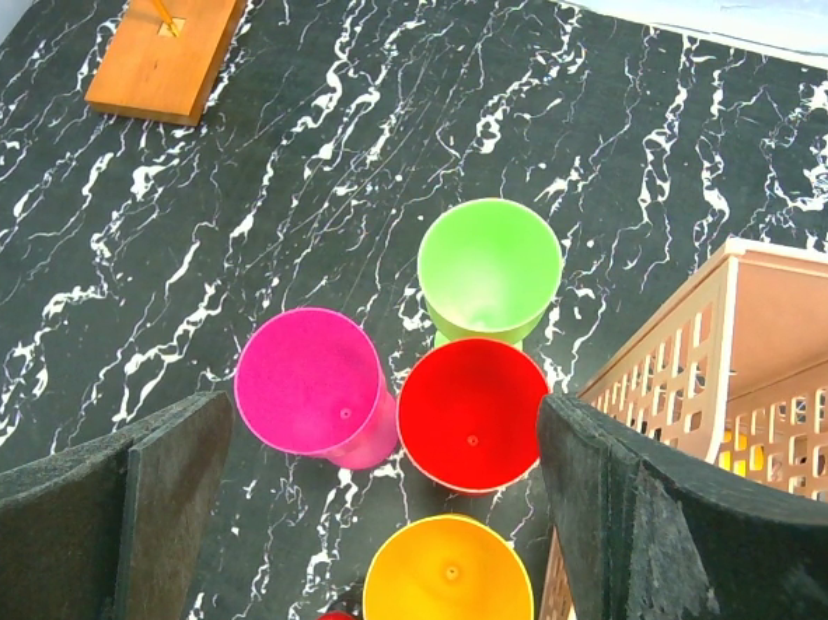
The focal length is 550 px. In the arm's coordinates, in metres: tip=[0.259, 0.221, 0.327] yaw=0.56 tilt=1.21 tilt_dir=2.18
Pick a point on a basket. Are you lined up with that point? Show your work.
Basket: at (754, 336)
Where the gripper would land if lowered vertically: (424, 465)
Gap right in the picture ≈ 0.160 m
Gap up in the picture ≈ 0.052 m
Picture right, in the arm's axes = (cos(yaw), sin(yaw)) = (cos(0.56), sin(0.56)) = (0.847, 0.531)
Picture up, in the arm's axes = (-sin(yaw), cos(yaw)) = (-0.531, 0.847)
Move = gap right · picture right + gap up · picture up = 0.160 · (0.847, 0.531) + 0.052 · (-0.531, 0.847) = (0.108, 0.129) m
Goal = tip + move = (0.259, 0.221) + (0.108, 0.129) = (0.367, 0.350) m
Distance to move = √(0.108² + 0.129²) = 0.168 m
Lined up (within 0.02 m)? 0.168 ≥ 0.02, so no
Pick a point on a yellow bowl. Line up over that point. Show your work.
Yellow bowl: at (446, 588)
Where the gripper would land if lowered vertically: (424, 465)
Gap right in the picture ≈ 0.004 m
Gap up in the picture ≈ -0.070 m
Picture right, in the arm's axes = (cos(yaw), sin(yaw)) = (cos(0.56), sin(0.56)) = (0.847, 0.531)
Picture up, in the arm's axes = (-sin(yaw), cos(yaw)) = (-0.531, 0.847)
Move = gap right · picture right + gap up · picture up = 0.004 · (0.847, 0.531) + (-0.070) · (-0.531, 0.847) = (0.041, -0.057) m
Goal = tip + move = (0.259, 0.221) + (0.041, -0.057) = (0.300, 0.164) m
Distance to move = √(0.041² + (-0.057)²) = 0.070 m
Lined up to begin with (within 0.02 m)? 0.070 ≥ 0.02, so no
